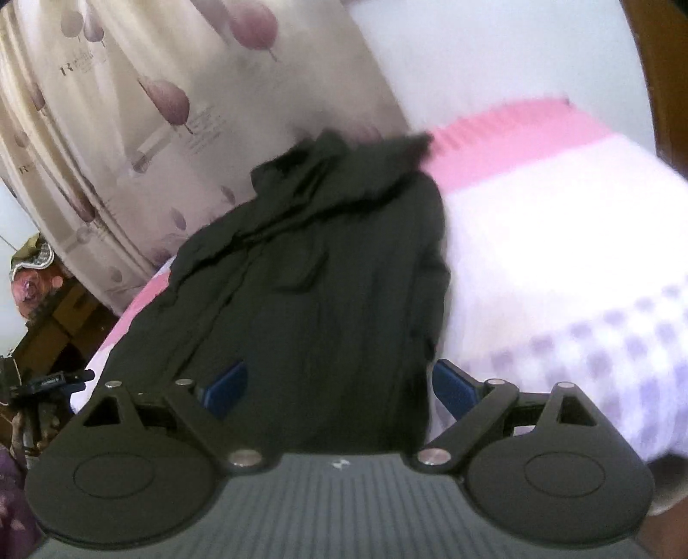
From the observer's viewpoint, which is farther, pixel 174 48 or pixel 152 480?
pixel 174 48

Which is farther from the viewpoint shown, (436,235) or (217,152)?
(217,152)

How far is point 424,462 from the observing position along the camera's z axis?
0.182 feet

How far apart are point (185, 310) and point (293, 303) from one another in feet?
0.722

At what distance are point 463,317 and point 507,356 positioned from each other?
0.051 metres

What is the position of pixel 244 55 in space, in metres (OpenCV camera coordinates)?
(-0.212, -0.484, 0.506)

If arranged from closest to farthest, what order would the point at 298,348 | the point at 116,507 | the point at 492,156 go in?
the point at 116,507, the point at 298,348, the point at 492,156

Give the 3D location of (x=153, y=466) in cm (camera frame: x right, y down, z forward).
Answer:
(-3.7, 3.4, 4.7)

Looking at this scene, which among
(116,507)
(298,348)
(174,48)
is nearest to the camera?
(116,507)

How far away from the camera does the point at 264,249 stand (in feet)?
1.509

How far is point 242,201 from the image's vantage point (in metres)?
0.794

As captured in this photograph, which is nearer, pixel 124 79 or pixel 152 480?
pixel 152 480

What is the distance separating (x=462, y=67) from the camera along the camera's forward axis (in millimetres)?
507

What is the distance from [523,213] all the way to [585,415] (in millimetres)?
251

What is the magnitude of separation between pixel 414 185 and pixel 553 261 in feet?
0.688

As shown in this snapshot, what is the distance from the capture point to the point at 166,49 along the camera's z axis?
0.499m

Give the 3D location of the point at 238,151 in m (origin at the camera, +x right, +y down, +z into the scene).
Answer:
(-0.262, -0.339, 0.697)

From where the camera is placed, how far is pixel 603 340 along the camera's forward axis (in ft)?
0.469

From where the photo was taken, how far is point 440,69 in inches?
20.55

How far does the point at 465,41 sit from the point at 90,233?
1.399 meters

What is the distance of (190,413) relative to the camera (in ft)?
0.237

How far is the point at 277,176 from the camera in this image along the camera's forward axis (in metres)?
0.655

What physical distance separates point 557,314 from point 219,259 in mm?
503
